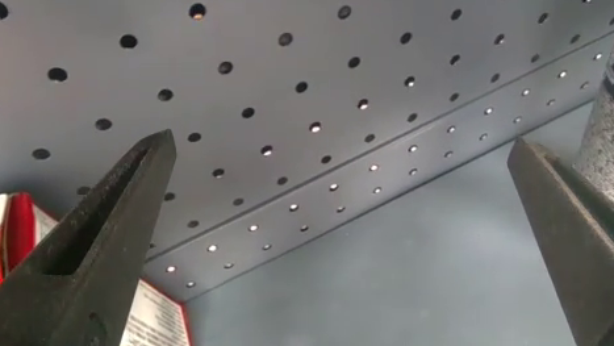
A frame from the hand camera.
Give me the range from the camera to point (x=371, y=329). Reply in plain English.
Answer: Seen from the camera, point (x=371, y=329) lies at a depth of 0.235 meters.
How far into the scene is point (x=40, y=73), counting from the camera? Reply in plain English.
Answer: In camera coordinates, point (x=40, y=73) has a depth of 0.135 meters.
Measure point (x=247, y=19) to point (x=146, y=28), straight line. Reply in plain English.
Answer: The segment joining point (x=247, y=19) and point (x=146, y=28) has a length of 0.034 meters.
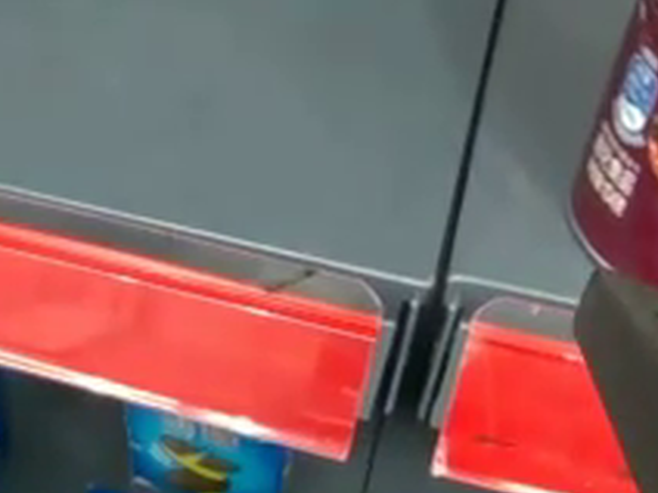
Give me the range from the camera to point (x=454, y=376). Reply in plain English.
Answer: Seen from the camera, point (x=454, y=376) lies at a depth of 0.243 meters.
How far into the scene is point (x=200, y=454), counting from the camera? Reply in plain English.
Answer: In camera coordinates, point (x=200, y=454) has a depth of 0.562 meters.
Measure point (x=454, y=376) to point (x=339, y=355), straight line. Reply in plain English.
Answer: The segment joining point (x=454, y=376) and point (x=339, y=355) has a length of 0.026 meters.
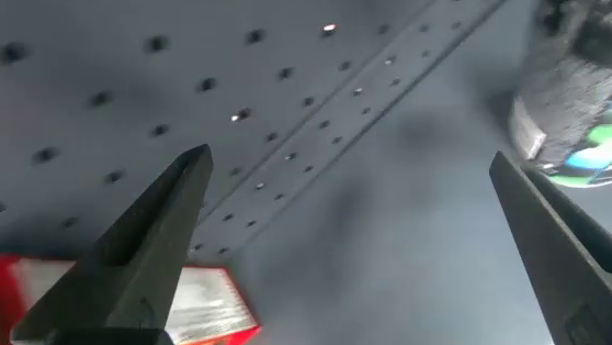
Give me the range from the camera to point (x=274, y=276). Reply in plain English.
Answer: Seen from the camera, point (x=274, y=276) lies at a depth of 0.228 meters.
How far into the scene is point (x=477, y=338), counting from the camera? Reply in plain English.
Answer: In camera coordinates, point (x=477, y=338) has a depth of 0.180 meters.
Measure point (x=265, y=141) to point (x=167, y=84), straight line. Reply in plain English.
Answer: The segment joining point (x=265, y=141) and point (x=167, y=84) has a length of 0.063 meters.
